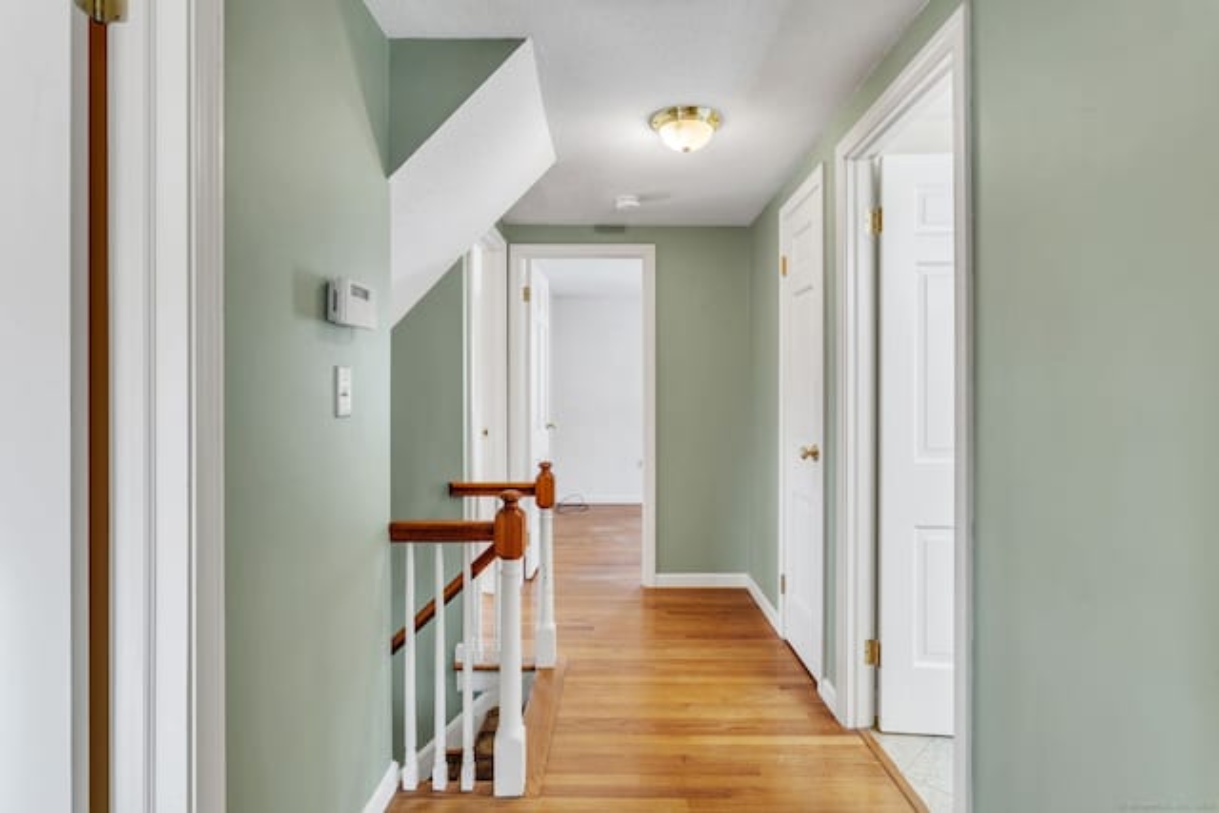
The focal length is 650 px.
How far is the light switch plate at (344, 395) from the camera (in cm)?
158.1
